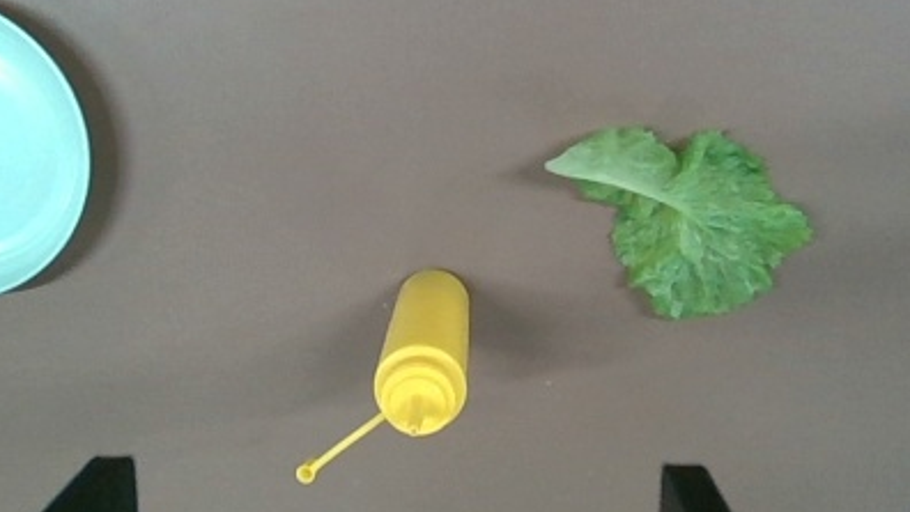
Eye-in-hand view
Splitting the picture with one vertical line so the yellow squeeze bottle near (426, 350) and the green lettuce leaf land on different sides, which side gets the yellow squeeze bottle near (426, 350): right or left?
left

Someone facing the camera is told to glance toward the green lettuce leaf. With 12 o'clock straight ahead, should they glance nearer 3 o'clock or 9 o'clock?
9 o'clock

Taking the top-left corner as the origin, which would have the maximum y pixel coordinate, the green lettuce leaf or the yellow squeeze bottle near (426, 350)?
the yellow squeeze bottle

